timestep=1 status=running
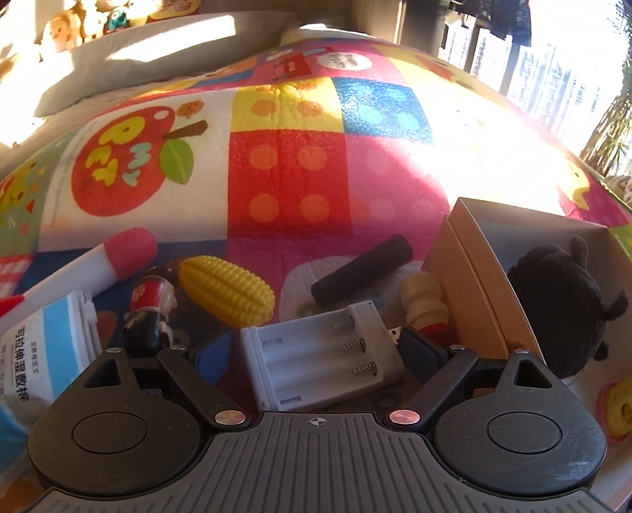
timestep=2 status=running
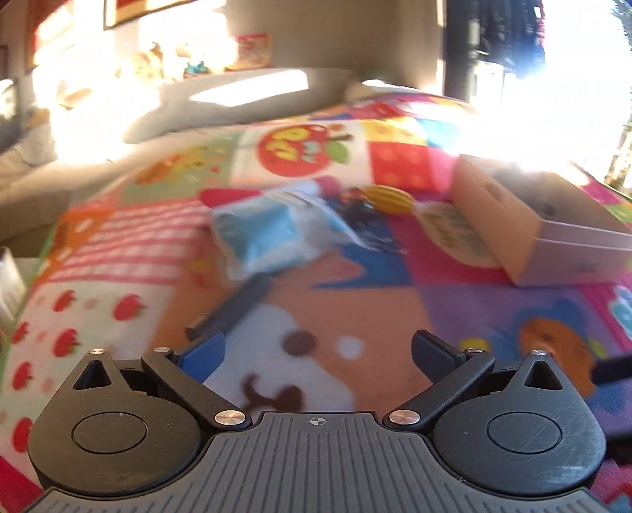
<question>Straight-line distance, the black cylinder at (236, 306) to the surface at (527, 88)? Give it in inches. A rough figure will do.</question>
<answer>~136 inches</answer>
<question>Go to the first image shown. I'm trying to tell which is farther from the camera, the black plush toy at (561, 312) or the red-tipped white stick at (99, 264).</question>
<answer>the red-tipped white stick</answer>
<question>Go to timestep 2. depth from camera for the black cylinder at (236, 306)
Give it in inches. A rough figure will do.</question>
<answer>~8 inches</answer>
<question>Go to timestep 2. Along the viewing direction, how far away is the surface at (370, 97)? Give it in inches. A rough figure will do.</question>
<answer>~27 inches</answer>
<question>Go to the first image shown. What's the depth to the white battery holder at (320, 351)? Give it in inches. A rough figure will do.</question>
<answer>~5 inches</answer>
